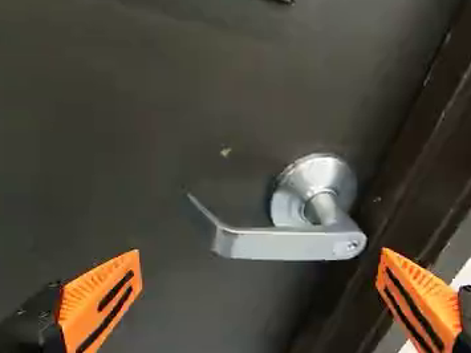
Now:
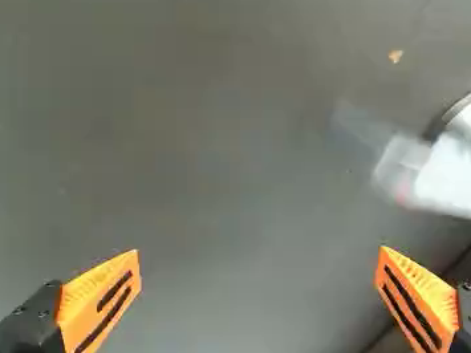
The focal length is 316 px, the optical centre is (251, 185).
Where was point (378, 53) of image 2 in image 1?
[212, 150]
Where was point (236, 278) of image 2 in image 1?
[145, 330]
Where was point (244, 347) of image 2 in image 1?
out of view
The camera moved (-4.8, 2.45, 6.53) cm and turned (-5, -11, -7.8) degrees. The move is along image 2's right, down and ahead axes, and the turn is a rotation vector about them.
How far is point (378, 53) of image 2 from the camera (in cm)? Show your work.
Match in image 1: (212, 150)
Lens distortion: small
Corrected for the turn = (212, 150) rotated by (5, 11, 7.8) degrees = (280, 121)
Parallax in x = 280 − 378 = -98 px
Pixels from centre = 280 − 251 = 29 px
Depth = (focal length × move right − pixels from centre × move ahead) ÷ parallax = (316 × (-4.8) − 29 × 6.53) ÷ (-98) = (-1516.8 − 189.37) ÷ (-98) = -1706.17 ÷ (-98) = 17.4 cm
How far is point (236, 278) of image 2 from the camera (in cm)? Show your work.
Match in image 1: (145, 330)
Lens distortion: small
Corrected for the turn = (145, 330) rotated by (5, 11, 7.8) degrees = (196, 282)
Parallax in x = 196 − 236 = -40 px
Pixels from centre = 196 − 251 = -55 px
Depth = (focal length × move right − pixels from centre × move ahead) ÷ parallax = (316 × (-4.8) − (-55) × 6.53) ÷ (-40) = (-1516.8 − (-359.15)) ÷ (-40) = -1157.65 ÷ (-40) = 28.9 cm
